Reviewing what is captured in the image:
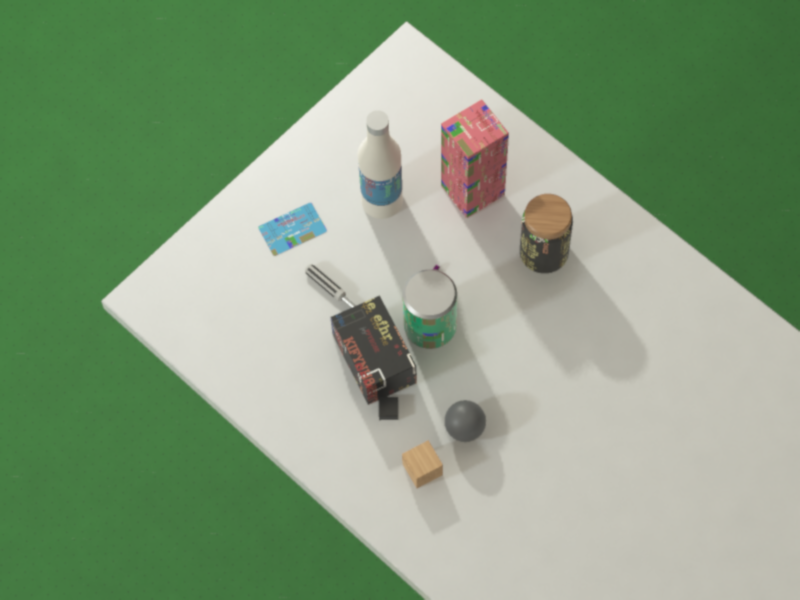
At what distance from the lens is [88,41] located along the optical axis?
376.3cm

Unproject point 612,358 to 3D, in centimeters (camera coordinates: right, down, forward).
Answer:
(29.4, 8.1, 270.7)

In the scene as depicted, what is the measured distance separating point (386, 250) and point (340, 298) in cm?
10.3

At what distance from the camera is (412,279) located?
104.00 inches

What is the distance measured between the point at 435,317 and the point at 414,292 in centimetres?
4.5

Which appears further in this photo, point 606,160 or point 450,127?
point 606,160

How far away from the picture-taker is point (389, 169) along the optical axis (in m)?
2.678

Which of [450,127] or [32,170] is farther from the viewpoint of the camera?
[32,170]

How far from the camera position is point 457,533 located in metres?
2.607

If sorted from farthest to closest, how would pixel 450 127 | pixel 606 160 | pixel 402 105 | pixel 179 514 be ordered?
pixel 606 160 → pixel 179 514 → pixel 402 105 → pixel 450 127

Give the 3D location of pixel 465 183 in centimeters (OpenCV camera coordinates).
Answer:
(9.1, -16.1, 271.1)

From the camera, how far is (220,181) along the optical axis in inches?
142.96

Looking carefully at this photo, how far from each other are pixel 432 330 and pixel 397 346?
5.2 cm

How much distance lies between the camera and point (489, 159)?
2682mm

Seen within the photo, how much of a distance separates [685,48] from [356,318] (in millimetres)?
1322

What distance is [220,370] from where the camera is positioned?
8.893ft

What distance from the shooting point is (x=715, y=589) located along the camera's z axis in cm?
256.8
